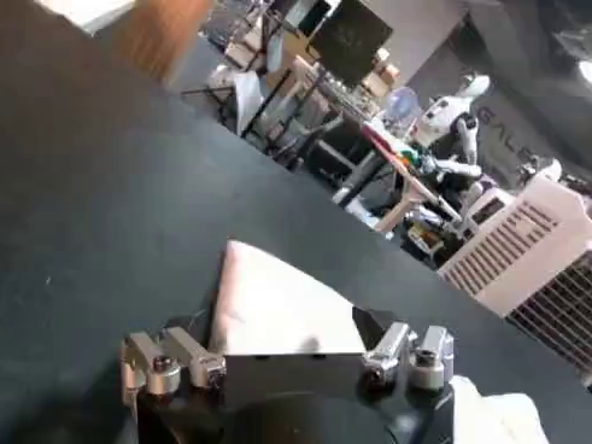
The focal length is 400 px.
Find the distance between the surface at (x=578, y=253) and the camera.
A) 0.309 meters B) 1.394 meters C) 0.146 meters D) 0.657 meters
B) 1.394 meters
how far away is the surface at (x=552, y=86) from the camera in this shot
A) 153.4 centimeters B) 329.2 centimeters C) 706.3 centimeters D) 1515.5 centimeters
C) 706.3 centimeters
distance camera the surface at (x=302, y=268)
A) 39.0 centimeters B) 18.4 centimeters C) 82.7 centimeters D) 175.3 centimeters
A) 39.0 centimeters
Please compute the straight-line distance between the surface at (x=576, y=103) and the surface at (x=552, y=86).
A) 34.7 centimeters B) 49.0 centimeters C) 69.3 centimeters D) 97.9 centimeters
B) 49.0 centimeters
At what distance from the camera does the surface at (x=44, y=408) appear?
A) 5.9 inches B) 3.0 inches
A) 5.9 inches
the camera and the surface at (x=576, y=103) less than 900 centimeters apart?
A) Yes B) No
A) Yes
